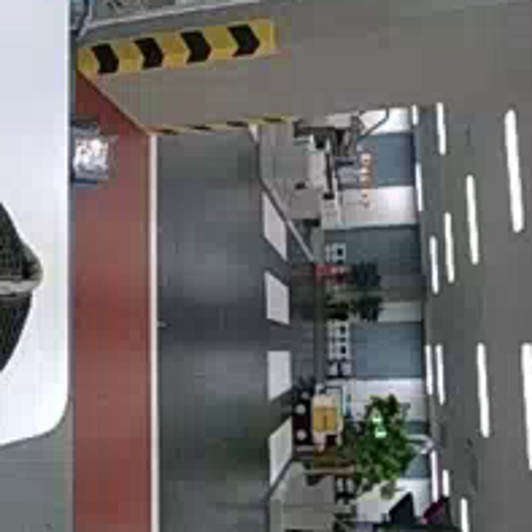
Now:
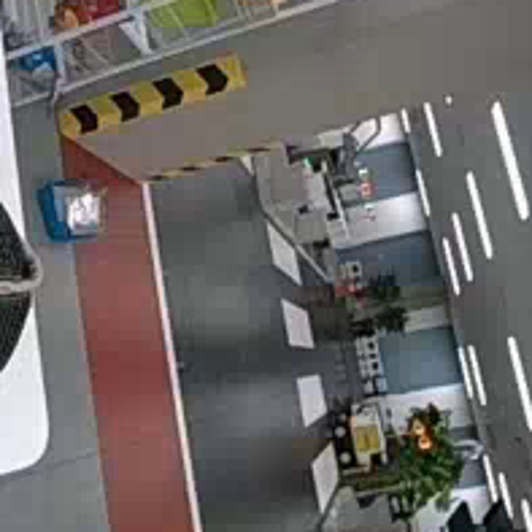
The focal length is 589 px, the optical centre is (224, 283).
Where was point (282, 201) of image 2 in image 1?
[281, 173]
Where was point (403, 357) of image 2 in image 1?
[371, 346]
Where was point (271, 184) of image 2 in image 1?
[273, 155]
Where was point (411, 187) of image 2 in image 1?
[409, 180]
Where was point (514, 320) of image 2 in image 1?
[487, 327]
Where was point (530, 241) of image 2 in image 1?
[520, 254]
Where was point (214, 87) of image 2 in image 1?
[243, 50]
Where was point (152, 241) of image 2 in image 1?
[151, 196]
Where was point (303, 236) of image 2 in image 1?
[296, 212]
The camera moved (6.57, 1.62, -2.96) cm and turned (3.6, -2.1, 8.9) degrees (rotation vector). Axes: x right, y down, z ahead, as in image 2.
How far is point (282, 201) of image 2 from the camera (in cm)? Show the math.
Same point in image 1: (281, 173)
Lens distortion: small
With the camera's turn undone = (281, 173) rotated by (-3.6, 2.1, -8.9) degrees = (287, 201)
Parallax in x = 287 - 282 = 5 px, too small to triangulate
Depth ~ 722.7 cm
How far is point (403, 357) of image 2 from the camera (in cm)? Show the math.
Same point in image 1: (371, 346)
Lens distortion: small
With the camera's turn undone = (371, 346) rotated by (-3.6, 2.1, -8.9) degrees = (406, 359)
Parallax in x = 406 - 403 = 3 px, too small to triangulate
Depth ~ 1230.9 cm
